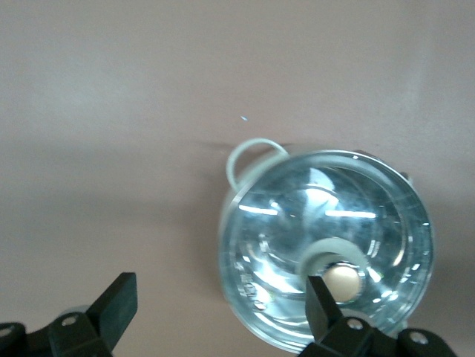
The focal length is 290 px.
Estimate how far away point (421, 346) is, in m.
0.09
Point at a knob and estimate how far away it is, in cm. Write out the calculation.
Pixel: (343, 281)
Edges: (334, 264), (352, 299)
Apparent span = √((352 - 334)² + (299 - 264)²) = 39 px
Physical span ≈ 3.8 cm
Depth = focal length × physical span / apparent span = 290 × 3.8 / 39 = 28.3 cm
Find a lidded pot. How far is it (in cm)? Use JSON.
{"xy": [326, 222], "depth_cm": 42.7}
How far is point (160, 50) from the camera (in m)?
0.42
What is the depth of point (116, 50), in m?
0.42
